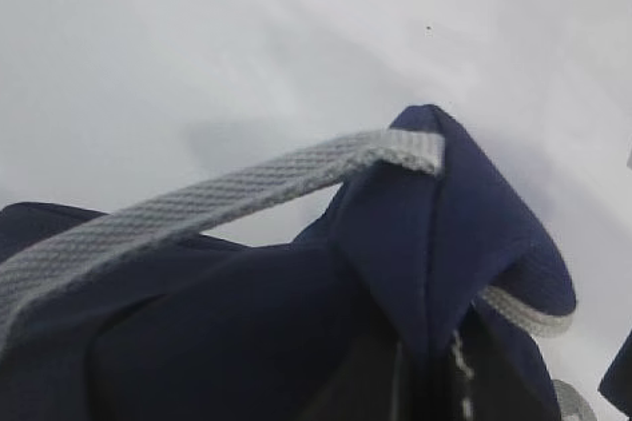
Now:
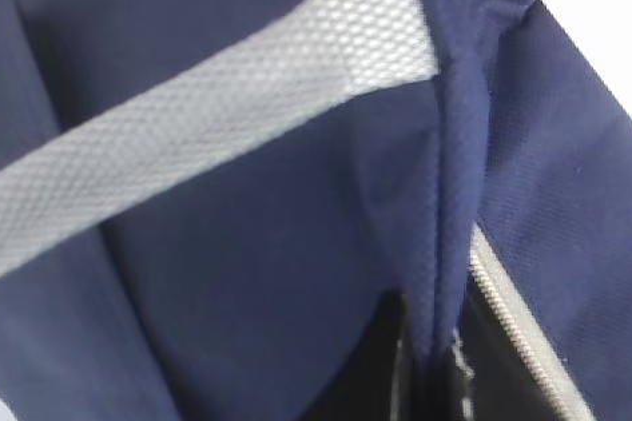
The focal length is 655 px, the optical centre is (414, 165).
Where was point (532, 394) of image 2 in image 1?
on the gripper
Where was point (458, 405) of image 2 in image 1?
on the gripper
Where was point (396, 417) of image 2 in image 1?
on the gripper
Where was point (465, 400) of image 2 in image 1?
on the gripper
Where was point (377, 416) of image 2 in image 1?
on the gripper
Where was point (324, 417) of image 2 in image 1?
on the gripper
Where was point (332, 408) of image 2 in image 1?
on the gripper
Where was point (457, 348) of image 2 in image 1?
on the gripper
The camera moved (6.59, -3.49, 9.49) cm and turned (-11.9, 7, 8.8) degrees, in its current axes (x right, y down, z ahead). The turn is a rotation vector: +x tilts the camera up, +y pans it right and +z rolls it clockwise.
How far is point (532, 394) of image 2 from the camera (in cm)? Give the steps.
In image 1: it moves with the camera, so can't triangulate
Depth ≈ 8.3 cm
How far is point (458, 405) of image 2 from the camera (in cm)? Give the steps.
In image 1: it moves with the camera, so can't triangulate
Depth ≈ 8.1 cm
